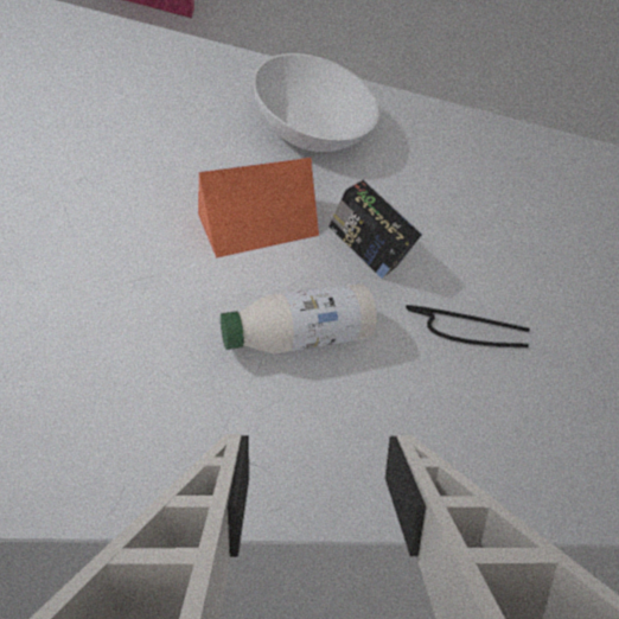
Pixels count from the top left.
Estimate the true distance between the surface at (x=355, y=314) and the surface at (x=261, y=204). 14cm.
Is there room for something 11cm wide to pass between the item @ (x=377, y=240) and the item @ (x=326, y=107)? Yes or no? No.
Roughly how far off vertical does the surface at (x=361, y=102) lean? 28 deg.
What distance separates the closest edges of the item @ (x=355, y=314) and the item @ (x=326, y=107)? 17cm.
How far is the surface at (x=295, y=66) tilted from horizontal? 65 deg.
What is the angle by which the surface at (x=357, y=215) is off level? 90 deg.
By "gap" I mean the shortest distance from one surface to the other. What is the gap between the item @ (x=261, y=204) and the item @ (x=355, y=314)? 7cm.
